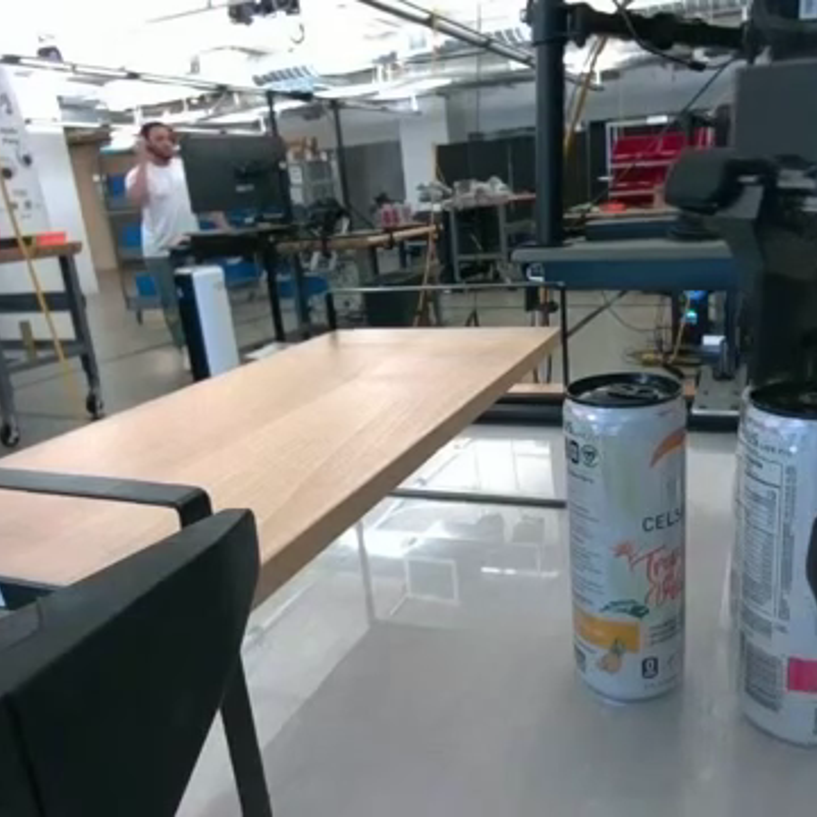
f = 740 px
State whether the white can seen at (627, 407) appears left or right of the gripper. Answer: Right
How far is the white can seen at (627, 407) in front of your fingers, counting only the gripper's forward direction? No need to be exact. Answer: 210 mm
